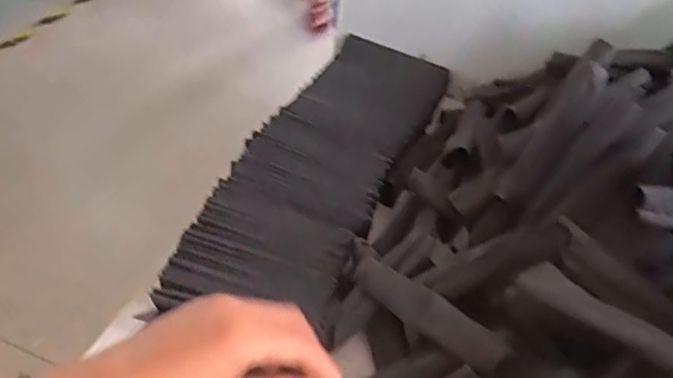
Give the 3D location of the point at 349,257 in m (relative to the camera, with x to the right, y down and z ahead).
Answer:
(0.013, 0.067, 0.588)

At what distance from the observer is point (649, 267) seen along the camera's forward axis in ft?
1.605

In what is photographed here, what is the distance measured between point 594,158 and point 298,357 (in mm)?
338

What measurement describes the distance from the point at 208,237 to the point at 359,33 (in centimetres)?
39.7

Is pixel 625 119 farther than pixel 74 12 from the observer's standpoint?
No

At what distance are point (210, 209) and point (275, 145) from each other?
115 mm

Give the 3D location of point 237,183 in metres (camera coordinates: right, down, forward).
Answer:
(-0.105, -0.006, 0.637)

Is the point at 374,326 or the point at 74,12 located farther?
the point at 74,12

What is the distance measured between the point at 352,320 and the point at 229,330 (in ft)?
0.783

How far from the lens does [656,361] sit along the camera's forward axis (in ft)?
1.347

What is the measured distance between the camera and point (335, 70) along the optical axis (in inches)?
30.64

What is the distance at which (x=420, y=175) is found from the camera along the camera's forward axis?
2.102 ft

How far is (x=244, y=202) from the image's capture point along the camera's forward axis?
62.4 centimetres

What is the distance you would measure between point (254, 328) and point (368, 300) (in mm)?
231

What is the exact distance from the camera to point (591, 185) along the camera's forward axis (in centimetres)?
53.4

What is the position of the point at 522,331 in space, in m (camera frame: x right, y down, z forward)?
(0.152, 0.117, 0.494)

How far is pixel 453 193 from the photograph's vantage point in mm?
641

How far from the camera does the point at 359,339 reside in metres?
0.542

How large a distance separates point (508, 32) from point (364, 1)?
0.640ft

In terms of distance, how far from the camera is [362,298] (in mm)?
552

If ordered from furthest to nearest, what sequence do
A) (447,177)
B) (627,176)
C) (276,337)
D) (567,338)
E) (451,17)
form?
(451,17) > (447,177) > (627,176) > (567,338) > (276,337)

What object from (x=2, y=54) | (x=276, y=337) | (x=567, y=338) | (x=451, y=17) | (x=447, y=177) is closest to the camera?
(x=276, y=337)
